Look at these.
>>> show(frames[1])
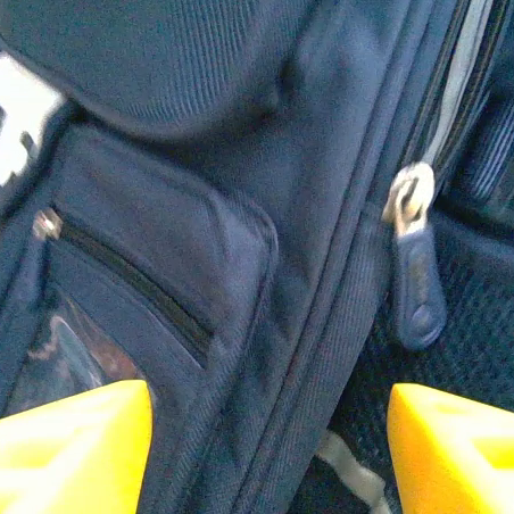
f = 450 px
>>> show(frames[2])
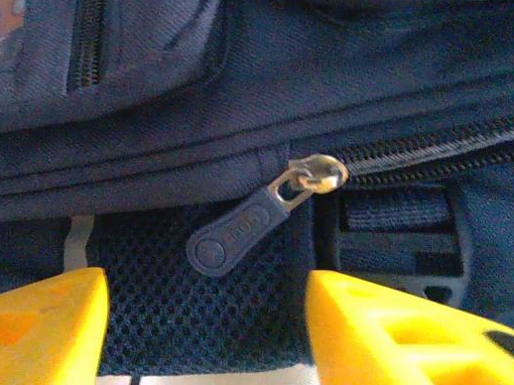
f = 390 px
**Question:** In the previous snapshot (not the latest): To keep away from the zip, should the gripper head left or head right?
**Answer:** right

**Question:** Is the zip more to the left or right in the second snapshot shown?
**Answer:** right

